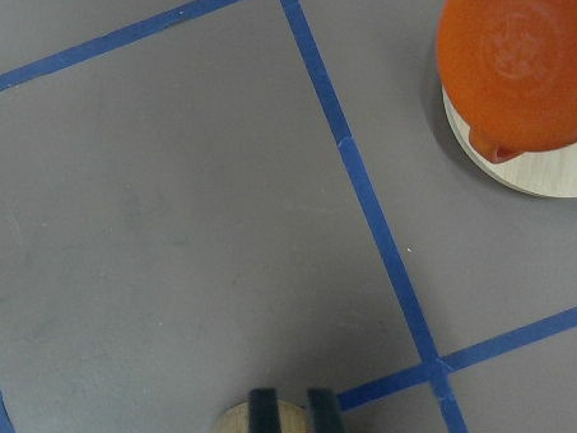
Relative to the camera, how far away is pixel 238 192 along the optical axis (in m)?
0.33

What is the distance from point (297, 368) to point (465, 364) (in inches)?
3.65

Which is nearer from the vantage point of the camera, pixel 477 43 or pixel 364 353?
pixel 477 43

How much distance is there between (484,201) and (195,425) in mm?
205

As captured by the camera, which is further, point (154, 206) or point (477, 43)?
point (154, 206)

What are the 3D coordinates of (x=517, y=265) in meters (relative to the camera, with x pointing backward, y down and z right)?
(-0.335, 0.027, 0.127)

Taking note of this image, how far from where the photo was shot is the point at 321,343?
0.33 m

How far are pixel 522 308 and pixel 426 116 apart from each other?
11.9cm

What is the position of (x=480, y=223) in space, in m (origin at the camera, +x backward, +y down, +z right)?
(-0.336, 0.004, 0.107)

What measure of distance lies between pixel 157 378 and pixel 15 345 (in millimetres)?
83

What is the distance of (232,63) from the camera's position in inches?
13.23

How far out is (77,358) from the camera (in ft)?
1.08

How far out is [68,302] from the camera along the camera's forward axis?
1.082ft

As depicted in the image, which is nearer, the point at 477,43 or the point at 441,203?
the point at 477,43

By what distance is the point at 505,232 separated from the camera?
1.102 feet

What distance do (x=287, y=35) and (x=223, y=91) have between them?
4.9 cm

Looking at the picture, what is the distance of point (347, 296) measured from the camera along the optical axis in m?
0.33

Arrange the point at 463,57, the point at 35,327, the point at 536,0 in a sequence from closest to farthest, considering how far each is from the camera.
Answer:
the point at 536,0, the point at 463,57, the point at 35,327

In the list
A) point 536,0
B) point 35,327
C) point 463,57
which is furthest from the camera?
point 35,327

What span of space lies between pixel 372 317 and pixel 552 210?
4.58 inches

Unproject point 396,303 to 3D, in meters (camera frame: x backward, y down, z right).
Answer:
(-0.333, 0.049, 0.060)

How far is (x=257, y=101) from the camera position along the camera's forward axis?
336 millimetres

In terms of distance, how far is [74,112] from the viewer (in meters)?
0.33
